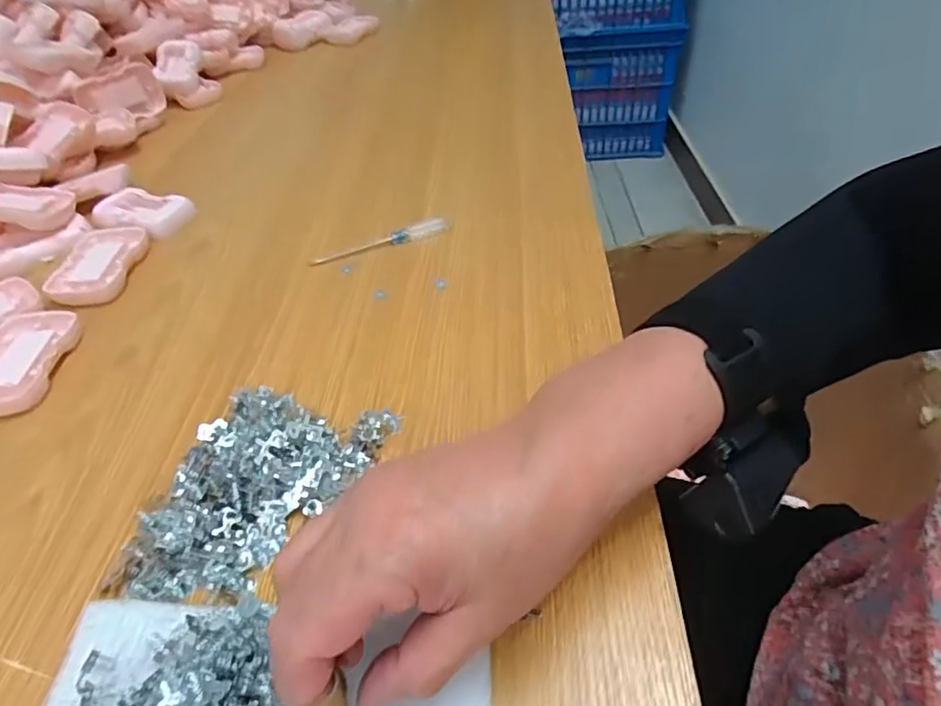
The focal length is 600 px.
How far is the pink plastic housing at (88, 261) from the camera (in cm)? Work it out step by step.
Edge pixels: (134, 226), (67, 305)
Actual span ≈ 8.4 cm
Span in the image = √((134 - 67)² + (305 - 226)²) = 104 px
Depth = focal length × actual span / span in the image = 600 × 8.4 / 104 = 48.5 cm
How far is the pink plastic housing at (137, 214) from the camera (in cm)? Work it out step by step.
Edge pixels: (96, 204), (190, 220)
Actual span ≈ 8.6 cm
Span in the image = √((190 - 96)² + (220 - 204)²) = 95 px
Depth = focal length × actual span / span in the image = 600 × 8.6 / 95 = 54.3 cm
